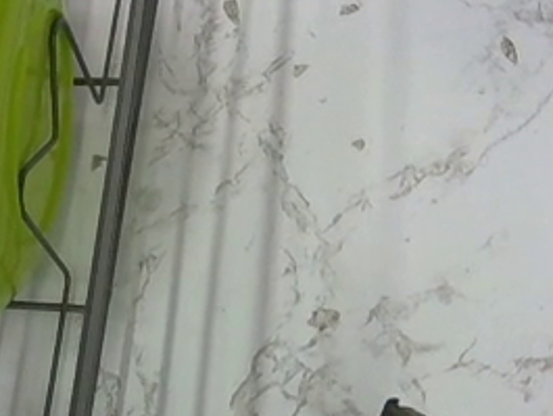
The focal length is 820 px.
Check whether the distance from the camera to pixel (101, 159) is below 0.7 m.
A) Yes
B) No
A)
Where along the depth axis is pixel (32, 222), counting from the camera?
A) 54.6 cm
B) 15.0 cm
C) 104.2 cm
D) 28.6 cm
D)
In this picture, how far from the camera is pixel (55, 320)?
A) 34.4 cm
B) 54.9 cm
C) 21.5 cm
A)
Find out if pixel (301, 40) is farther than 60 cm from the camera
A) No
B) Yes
A)
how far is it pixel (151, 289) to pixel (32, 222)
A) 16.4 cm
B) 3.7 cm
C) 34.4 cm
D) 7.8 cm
D)
